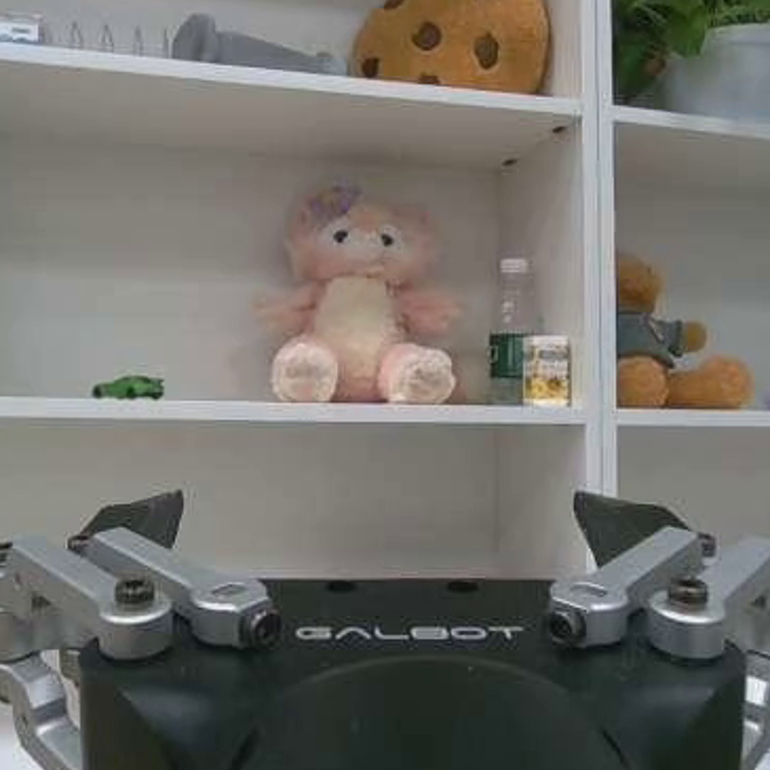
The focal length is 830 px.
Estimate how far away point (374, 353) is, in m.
0.938
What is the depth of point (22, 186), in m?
1.009
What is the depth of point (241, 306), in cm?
105.5
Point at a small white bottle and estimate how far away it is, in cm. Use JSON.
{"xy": [515, 317], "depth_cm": 98.9}
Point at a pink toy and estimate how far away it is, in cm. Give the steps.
Pixel: (361, 258)
Endpoints: (292, 293), (448, 296)
Apparent size = sqrt((448 - 292)^2 + (296 - 293)^2) = 156 px
Actual size ≈ 18.5 cm
Distance from the camera = focal length * actual size / apparent size = 830 * 18.5 / 156 = 98.4 cm
